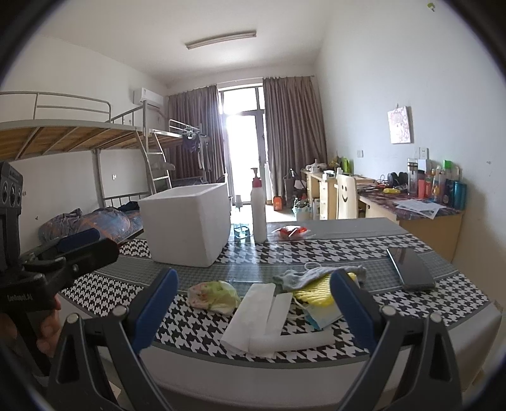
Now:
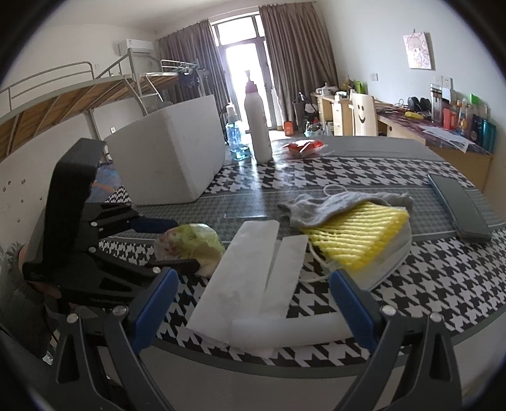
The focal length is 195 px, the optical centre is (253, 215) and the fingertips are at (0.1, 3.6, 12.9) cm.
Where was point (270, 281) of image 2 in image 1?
[270, 317]
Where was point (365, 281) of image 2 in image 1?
[329, 317]
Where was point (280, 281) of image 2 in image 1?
[276, 318]
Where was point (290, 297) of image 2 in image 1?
[282, 326]
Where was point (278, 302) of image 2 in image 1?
[275, 328]
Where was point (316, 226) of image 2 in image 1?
[299, 288]
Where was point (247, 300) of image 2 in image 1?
[258, 327]
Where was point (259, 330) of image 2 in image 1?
[266, 340]
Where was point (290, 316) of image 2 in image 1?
[282, 336]
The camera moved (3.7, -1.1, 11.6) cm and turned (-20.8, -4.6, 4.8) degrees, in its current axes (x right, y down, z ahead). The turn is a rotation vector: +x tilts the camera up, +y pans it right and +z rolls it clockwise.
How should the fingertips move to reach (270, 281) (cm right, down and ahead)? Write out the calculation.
In image 1: (270, 317)
Lens distortion: too large to triangulate
Depth ≈ 15.2 cm
Right of the camera ≈ 1.4 cm
Down from the camera ≈ 5.3 cm
Offset = (right, down, depth) − fingertips = (1.4, 5.3, 15.2) − (0.1, 3.6, 12.9) = (1.3, 1.7, 2.3) cm
Would the fingertips close on that exact spot? no
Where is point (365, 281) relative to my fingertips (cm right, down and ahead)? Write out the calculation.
In image 1: (329, 317)
Lens distortion: too large to triangulate
Depth ≈ 12.5 cm
Right of the camera ≈ 8.6 cm
Down from the camera ≈ 5.0 cm
Offset = (right, down, depth) − fingertips = (8.6, 5.0, 12.5) − (0.1, 3.6, 12.9) = (8.5, 1.4, -0.4) cm
Would the fingertips close on that exact spot? no
